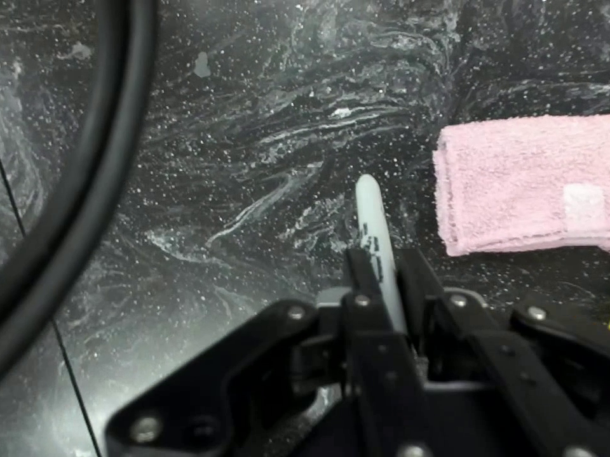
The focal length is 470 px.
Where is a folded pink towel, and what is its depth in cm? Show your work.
Location: (520, 178)
Edges: (565, 116), (565, 245)
Size in pixels = 245 − 116 = 129 px
True size ≈ 7.3 cm
Distance from the camera = focal length × true size ÷ size in pixels = 470 × 7.3 ÷ 129 = 26.6 cm
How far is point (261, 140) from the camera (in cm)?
32.1
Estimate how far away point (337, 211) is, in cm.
31.7
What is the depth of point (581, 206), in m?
0.259
